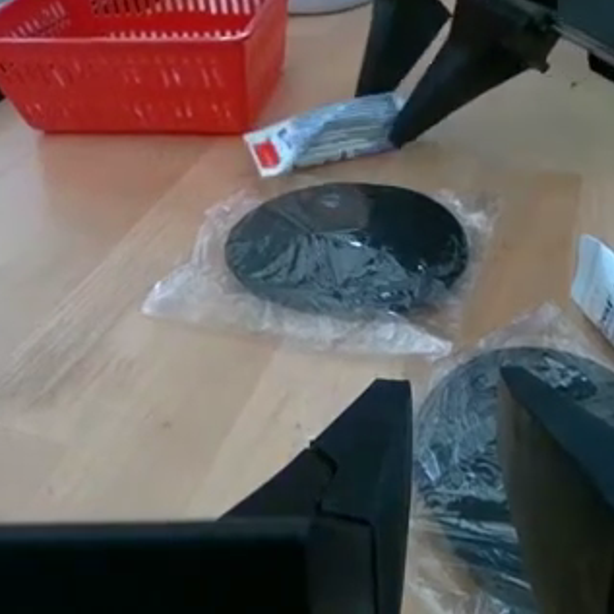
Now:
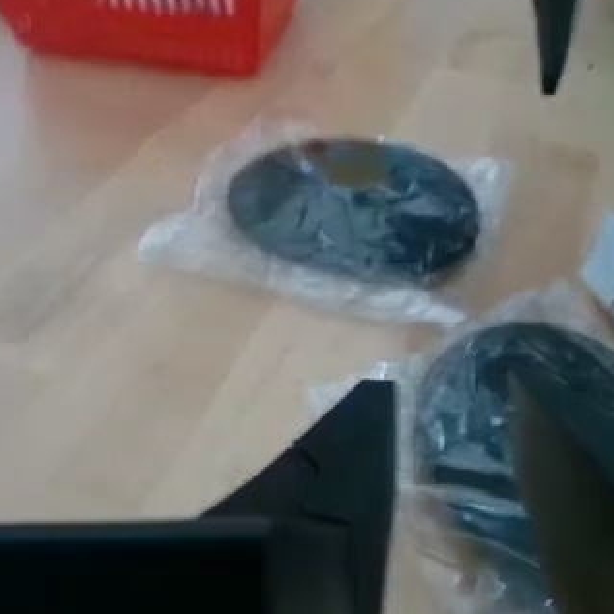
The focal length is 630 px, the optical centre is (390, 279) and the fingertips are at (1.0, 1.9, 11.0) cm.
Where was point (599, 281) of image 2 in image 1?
[586, 301]
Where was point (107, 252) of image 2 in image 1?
[116, 317]
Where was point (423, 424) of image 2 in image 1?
[417, 457]
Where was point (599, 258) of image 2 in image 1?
[583, 278]
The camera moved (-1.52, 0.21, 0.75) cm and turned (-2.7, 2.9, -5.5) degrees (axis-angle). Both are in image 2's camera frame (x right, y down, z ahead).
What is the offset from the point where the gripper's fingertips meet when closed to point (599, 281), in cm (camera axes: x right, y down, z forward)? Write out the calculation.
Match in image 1: (586, 301)
Lens distortion: small
With the camera's turn undone = (586, 301) rotated by (2.7, -2.9, 5.5) degrees = (550, 288)
Parallax in x = 550 - 599 = -49 px
Pixels from centre = 550 - 390 = 160 px
Depth = (focal length * move right - pixels from centre * move ahead) / parallax = (630 * (-1.52) - 160 * 0.75) / (-49) = (-957.6 - 120) / (-49) = -1077.6 / (-49) = 22.0 cm
Right of the camera = (x - centre x) * depth / focal length = (599 - 390) * 22.0 / 630 = 7.3 cm
Down from the camera = (y - centre y) * depth / focal length = (281 - 279) * 22.0 / 630 = 0.1 cm
From the fingertips = (right, down, depth) - fingertips = (7.3, 0.1, 22.0) - (1.0, 1.9, 11.0) = (6.3, -1.8, 11.0) cm
Between the fingers? no
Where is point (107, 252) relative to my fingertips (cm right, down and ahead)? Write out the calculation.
Match in image 1: (116, 317)
Lens distortion: small
With the camera's turn undone = (116, 317) rotated by (2.7, -2.9, 5.5) degrees = (76, 259)
Parallax in x = 76 - 107 = -31 px
Pixels from centre = 76 - 390 = -314 px
Depth = (focal length * move right - pixels from centre * move ahead) / parallax = (630 * (-1.52) - (-314) * 0.75) / (-31) = (-957.6 - (-235.5)) / (-31) = -722.1 / (-31) = 23.3 cm
Right of the camera = (x - centre x) * depth / focal length = (107 - 390) * 23.3 / 630 = -10.5 cm
Down from the camera = (y - centre y) * depth / focal length = (252 - 279) * 23.3 / 630 = -1.0 cm
From the fingertips = (right, down, depth) - fingertips = (-10.5, -1.0, 23.3) - (1.0, 1.9, 11.0) = (-11.5, -2.9, 12.3) cm
Between the fingers? no
